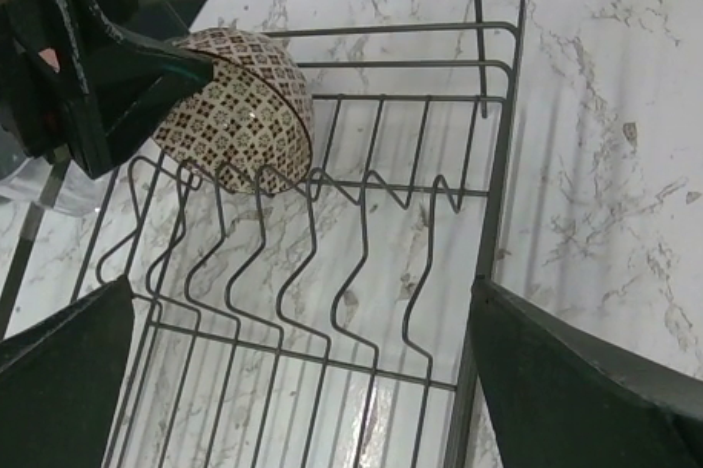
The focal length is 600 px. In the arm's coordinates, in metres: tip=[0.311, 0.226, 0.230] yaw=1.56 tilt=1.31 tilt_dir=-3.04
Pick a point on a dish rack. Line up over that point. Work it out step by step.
Dish rack: at (290, 438)
Where the gripper would land: (457, 392)
Offset right in the picture: about -0.103 m
Offset up in the picture: about -0.019 m
Picture right, in the arm's axes = (cos(yaw), sin(yaw)) = (cos(1.56), sin(1.56)) = (0.011, 1.000)
Picture up, in the arm's axes = (-sin(yaw), cos(yaw)) = (-1.000, 0.011)
Move = offset right * picture right + offset up * picture up = -0.103 * (0.011, 1.000) + (-0.019) * (-1.000, 0.011) = (0.018, -0.103) m
New position = tip + move = (0.311, 0.226) + (0.018, -0.103) = (0.329, 0.123) m
Length of the move = sqrt(0.018^2 + (-0.103)^2) = 0.105 m
Lined up before the move (within 0.02 m)? 0.105 >= 0.02, so no
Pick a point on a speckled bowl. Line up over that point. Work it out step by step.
Speckled bowl: at (250, 120)
Where the gripper would land: (457, 392)
Offset right in the picture: about -0.086 m
Offset up in the picture: about 0.146 m
Picture right, in the arm's axes = (cos(yaw), sin(yaw)) = (cos(1.56), sin(1.56)) = (0.011, 1.000)
Picture up, in the arm's axes = (-sin(yaw), cos(yaw)) = (-1.000, 0.011)
Move = offset right * picture right + offset up * picture up = -0.086 * (0.011, 1.000) + 0.146 * (-1.000, 0.011) = (-0.147, -0.084) m
New position = tip + move = (0.311, 0.226) + (-0.147, -0.084) = (0.164, 0.142) m
Length of the move = sqrt((-0.147)^2 + (-0.084)^2) = 0.169 m
Lined up before the move (within 0.02 m)? 0.169 >= 0.02, so no
